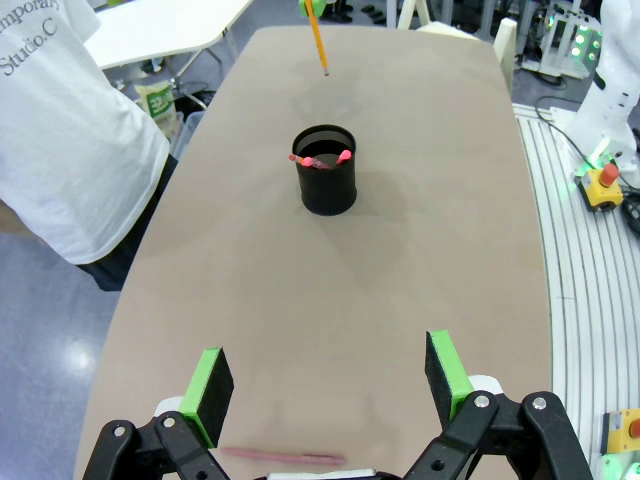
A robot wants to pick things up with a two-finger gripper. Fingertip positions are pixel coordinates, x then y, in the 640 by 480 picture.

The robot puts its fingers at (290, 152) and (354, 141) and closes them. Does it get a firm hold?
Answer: No

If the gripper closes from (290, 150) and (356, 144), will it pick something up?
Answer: No

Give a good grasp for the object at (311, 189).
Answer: [[290, 179], [359, 167]]

